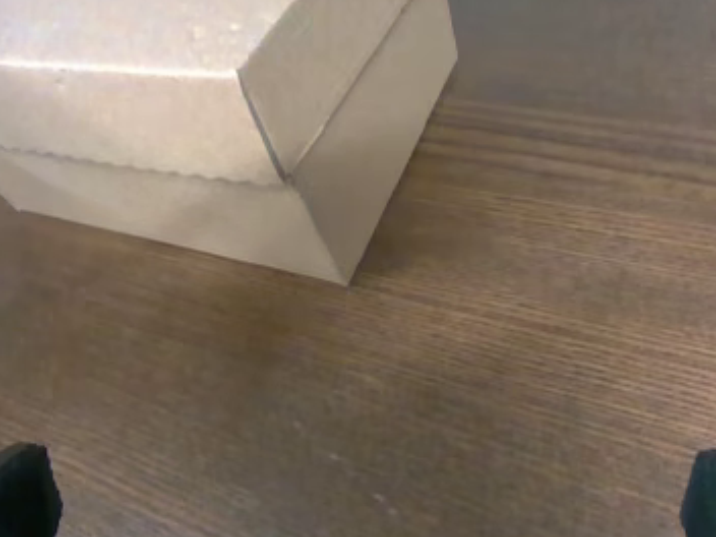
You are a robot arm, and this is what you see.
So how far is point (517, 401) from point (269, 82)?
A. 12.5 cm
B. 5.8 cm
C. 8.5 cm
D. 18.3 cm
A
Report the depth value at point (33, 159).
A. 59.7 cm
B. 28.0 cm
B
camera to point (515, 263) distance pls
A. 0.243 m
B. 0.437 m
A
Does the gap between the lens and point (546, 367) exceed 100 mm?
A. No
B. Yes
B
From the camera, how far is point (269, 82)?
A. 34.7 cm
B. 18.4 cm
B
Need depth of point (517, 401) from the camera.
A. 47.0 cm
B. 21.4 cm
B
